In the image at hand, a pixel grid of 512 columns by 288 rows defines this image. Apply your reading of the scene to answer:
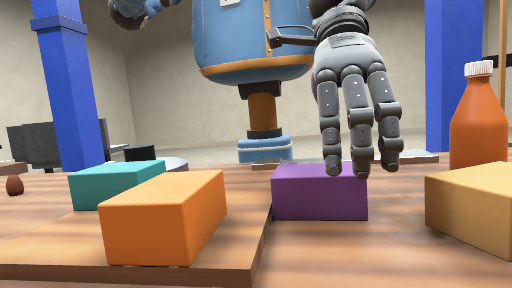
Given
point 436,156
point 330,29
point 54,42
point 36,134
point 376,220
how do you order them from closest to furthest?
point 376,220 < point 330,29 < point 436,156 < point 54,42 < point 36,134

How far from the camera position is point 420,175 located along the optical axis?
0.414 meters

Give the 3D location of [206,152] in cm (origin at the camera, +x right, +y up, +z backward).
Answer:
(-119.6, -20.5, -637.3)

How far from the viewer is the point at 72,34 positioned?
2066 millimetres

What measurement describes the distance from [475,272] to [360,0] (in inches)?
11.72

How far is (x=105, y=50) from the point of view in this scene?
24.560ft

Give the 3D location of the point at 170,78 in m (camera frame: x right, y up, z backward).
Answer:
(-2.777, 2.128, -8.566)

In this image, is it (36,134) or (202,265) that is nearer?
(202,265)

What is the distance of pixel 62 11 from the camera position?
78.39 inches

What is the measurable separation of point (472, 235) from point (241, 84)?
77.0 centimetres

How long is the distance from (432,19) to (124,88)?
27.486 ft

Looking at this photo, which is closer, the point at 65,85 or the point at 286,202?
the point at 286,202

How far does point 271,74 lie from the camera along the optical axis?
2.624 feet

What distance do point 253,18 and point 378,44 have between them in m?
7.807

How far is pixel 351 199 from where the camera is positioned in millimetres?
274

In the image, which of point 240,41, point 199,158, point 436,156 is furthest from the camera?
point 199,158

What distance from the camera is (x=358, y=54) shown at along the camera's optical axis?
0.252 metres

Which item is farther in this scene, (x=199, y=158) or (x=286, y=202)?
(x=199, y=158)

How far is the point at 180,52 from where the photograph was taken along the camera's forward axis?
27.511ft

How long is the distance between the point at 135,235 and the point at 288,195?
0.155 m

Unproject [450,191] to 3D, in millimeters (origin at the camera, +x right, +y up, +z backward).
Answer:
(166, -40, -225)

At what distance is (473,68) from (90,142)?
96.87 inches

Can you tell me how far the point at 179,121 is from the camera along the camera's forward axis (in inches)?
343.39
